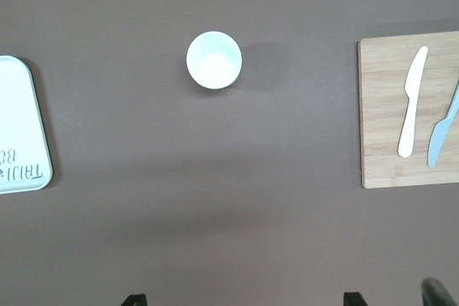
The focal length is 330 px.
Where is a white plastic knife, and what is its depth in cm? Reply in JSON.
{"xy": [413, 83], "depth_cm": 51.7}
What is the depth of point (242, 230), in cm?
57.7
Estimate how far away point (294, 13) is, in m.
0.519
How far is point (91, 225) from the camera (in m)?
0.580
